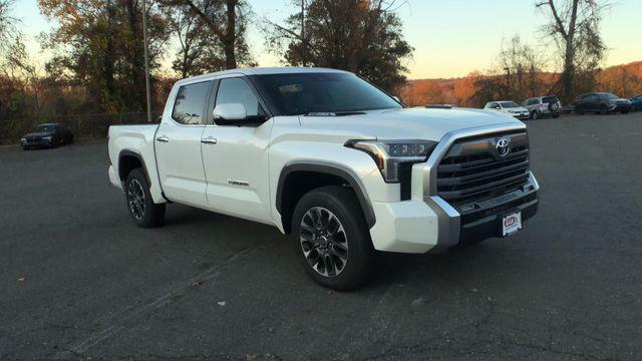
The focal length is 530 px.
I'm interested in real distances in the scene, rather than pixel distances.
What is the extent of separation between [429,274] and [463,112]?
4.63ft

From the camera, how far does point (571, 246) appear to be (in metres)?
5.23

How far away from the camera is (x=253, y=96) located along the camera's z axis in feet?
16.3

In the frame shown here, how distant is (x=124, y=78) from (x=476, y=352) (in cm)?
3691

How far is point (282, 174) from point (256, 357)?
1.59 metres

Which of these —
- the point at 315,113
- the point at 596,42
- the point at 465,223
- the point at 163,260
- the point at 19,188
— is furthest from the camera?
the point at 596,42

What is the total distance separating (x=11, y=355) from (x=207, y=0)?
116 ft

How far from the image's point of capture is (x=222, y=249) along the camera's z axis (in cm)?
573

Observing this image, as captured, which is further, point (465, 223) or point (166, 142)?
point (166, 142)

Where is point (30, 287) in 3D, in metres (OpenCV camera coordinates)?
(-2.63, 0.97, 4.79)

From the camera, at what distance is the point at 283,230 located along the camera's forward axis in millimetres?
4629

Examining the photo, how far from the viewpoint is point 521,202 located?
436 centimetres

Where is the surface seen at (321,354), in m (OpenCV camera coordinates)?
(0.00, 1.10, 3.32)

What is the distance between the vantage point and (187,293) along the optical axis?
4.46 m

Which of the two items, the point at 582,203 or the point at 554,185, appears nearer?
the point at 582,203

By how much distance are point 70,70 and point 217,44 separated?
33.3 ft

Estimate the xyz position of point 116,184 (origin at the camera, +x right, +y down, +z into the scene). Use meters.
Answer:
(-2.84, 0.05, 7.33)

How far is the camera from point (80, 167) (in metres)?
16.2

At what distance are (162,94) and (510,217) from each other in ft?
124

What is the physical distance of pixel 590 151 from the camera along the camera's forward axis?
13578mm

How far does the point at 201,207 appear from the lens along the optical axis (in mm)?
5645

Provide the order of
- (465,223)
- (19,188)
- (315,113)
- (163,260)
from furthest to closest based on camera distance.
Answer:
1. (19,188)
2. (163,260)
3. (315,113)
4. (465,223)

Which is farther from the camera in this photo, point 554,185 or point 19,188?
point 19,188
